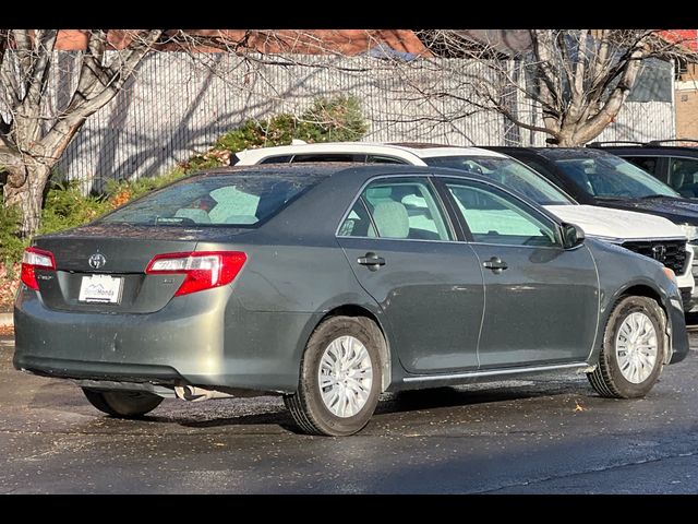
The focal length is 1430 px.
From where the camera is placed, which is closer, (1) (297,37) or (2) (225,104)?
(1) (297,37)

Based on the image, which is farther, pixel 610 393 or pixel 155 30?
pixel 155 30

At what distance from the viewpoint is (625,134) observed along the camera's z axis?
3088cm

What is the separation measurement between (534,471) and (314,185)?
2.34m

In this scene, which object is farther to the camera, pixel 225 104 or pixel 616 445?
pixel 225 104

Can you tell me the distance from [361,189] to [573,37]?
15060 mm

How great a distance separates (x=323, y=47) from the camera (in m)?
18.8

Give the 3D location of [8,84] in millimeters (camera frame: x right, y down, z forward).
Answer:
(-4302, -2237, 18078)

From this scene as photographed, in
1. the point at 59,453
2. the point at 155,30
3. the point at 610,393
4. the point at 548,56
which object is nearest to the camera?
the point at 59,453

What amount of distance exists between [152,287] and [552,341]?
2.87 metres

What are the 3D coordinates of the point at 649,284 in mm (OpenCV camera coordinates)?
(2103, 156, 10023)

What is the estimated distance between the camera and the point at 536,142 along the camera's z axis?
1147 inches

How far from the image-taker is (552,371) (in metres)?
9.41

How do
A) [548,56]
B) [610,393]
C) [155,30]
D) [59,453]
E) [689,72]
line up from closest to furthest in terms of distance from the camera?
[59,453] < [610,393] < [155,30] < [548,56] < [689,72]

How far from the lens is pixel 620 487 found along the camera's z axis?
267 inches

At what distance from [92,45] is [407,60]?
6.14 meters

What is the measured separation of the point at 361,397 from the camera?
8297 mm

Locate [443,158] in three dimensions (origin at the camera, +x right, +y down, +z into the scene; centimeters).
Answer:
(86, -94, 1312)

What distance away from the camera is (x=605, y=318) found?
9719mm

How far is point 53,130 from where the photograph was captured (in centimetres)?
1841

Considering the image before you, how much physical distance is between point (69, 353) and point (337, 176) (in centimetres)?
195

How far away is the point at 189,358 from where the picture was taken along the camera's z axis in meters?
7.70

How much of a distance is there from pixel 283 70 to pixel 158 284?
16.4 metres
